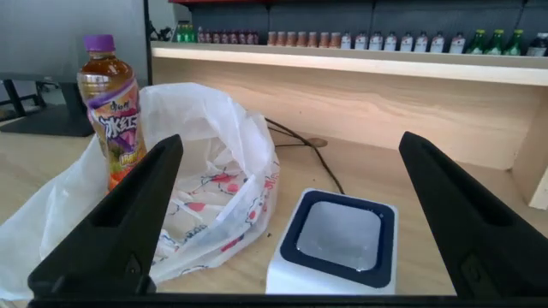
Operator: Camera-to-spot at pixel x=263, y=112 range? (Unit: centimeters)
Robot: around 66.6 cm
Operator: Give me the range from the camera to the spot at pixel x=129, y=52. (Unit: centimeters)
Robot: around 61.0 cm
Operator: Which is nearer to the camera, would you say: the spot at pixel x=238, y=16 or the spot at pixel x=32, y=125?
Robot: the spot at pixel x=32, y=125
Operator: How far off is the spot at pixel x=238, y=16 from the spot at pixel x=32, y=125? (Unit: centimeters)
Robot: around 170.6 cm
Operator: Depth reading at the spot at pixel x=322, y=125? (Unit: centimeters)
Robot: around 60.2 cm
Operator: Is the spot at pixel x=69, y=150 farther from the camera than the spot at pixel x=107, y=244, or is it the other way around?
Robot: the spot at pixel x=69, y=150
